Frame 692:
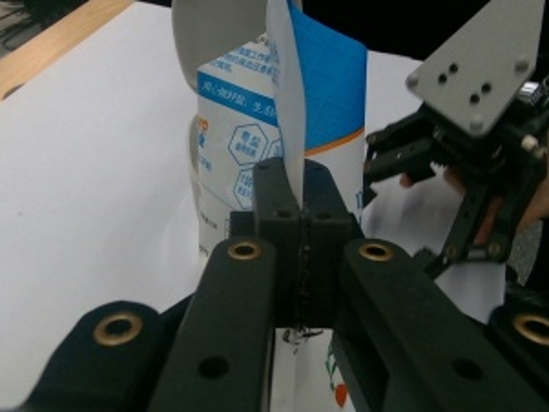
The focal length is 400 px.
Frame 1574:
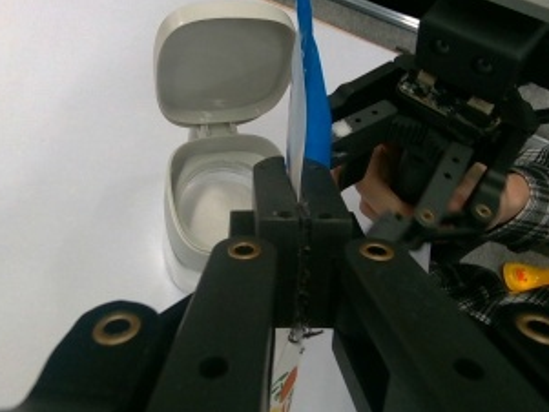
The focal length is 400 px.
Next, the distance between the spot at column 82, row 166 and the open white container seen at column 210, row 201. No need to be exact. About 14 cm.
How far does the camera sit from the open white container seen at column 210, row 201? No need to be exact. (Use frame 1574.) About 25 cm.
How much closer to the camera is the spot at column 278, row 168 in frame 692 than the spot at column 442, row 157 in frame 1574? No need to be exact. 6 cm.
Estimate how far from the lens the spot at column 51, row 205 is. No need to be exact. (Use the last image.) About 30 cm.
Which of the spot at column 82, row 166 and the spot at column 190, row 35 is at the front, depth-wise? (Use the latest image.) The spot at column 190, row 35.
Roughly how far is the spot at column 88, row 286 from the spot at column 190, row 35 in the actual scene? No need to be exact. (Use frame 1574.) About 20 cm.
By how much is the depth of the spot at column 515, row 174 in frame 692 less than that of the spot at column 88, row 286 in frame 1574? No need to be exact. 5 cm.
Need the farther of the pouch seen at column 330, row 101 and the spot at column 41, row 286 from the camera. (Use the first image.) The spot at column 41, row 286.
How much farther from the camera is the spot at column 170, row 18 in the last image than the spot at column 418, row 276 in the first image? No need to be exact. 10 cm.
